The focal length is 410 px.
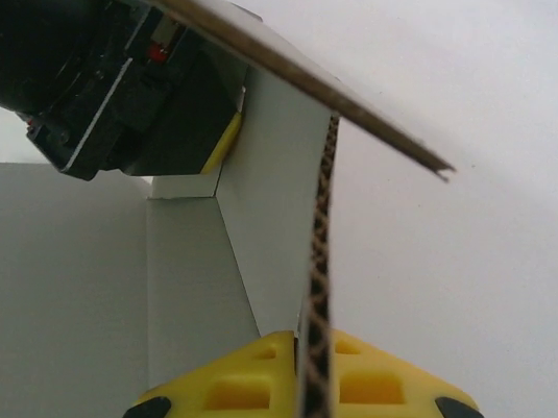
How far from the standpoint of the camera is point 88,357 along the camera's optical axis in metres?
0.207

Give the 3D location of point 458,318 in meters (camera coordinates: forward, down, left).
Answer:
(0.211, 0.058, -0.095)

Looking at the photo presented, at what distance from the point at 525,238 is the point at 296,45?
205 mm

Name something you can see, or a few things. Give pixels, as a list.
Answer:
- folded panel [276,190]

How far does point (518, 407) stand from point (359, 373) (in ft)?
0.561

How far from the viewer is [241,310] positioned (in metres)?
0.213

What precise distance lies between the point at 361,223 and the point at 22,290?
0.618ft

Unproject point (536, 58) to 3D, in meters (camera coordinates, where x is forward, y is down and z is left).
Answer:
(0.296, -0.114, -0.196)

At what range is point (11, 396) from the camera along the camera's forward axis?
200 millimetres

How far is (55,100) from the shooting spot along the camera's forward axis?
13.2 cm

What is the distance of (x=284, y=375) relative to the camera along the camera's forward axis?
7.2 cm

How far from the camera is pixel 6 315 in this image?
217mm

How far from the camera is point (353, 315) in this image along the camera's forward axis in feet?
0.700

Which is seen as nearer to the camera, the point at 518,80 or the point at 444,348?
the point at 444,348

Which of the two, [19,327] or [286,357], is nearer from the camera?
[286,357]

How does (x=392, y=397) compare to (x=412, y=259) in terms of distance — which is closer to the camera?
(x=392, y=397)

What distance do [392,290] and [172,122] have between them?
14.4cm

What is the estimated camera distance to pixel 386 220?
0.237 m
